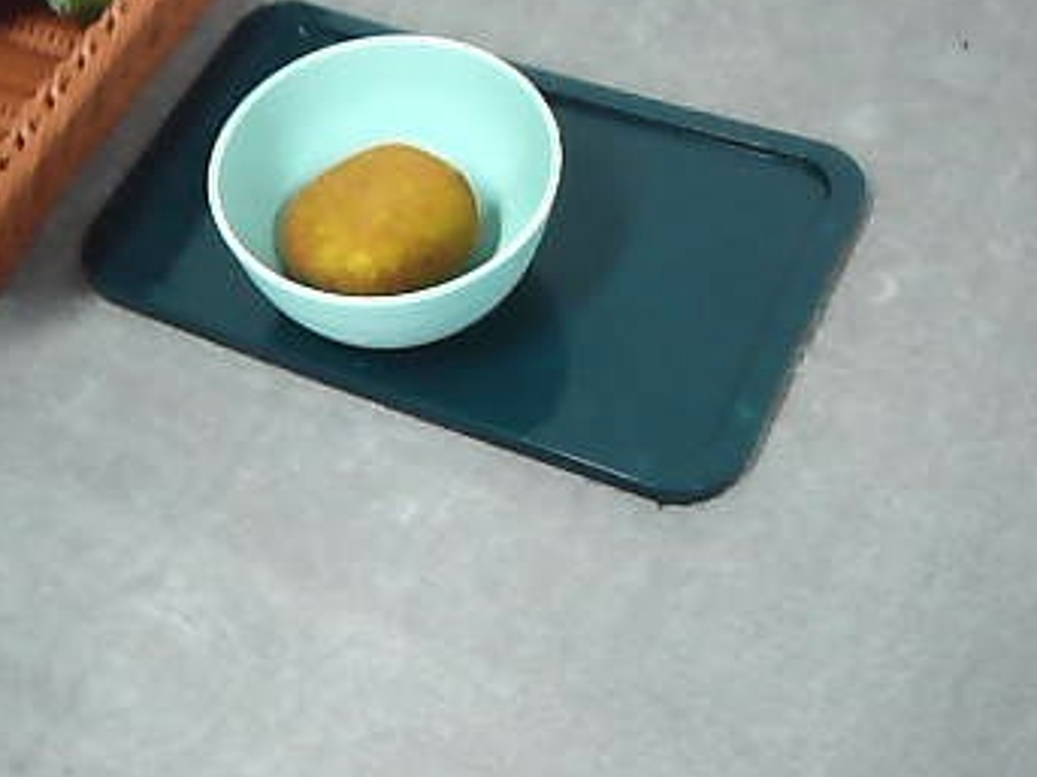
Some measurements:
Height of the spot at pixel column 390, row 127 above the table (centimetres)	3.4
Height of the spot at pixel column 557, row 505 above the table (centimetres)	0.0
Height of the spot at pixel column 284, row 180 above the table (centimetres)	3.9
